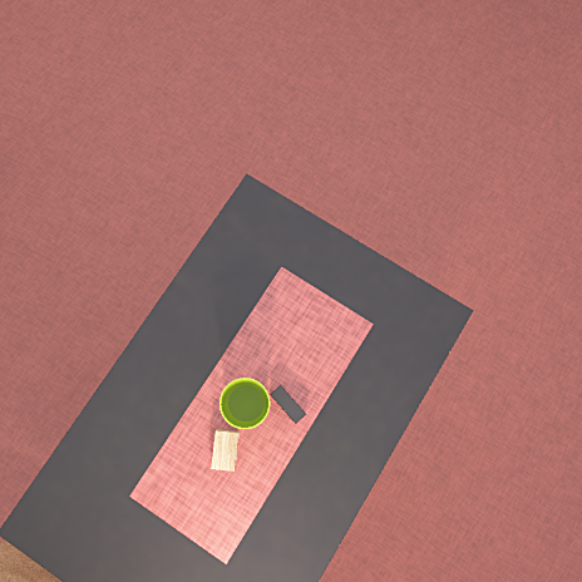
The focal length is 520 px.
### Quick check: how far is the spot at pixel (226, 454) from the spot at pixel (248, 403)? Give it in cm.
11.1 centimetres.

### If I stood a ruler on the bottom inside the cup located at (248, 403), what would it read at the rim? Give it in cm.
11.7 centimetres.

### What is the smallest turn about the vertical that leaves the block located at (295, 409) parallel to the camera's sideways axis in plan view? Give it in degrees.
48°.

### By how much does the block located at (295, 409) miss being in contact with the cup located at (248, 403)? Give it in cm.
0.9 centimetres.

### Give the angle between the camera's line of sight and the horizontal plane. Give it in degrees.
77°.

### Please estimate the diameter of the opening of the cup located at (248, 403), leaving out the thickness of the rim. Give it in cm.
8.3 centimetres.

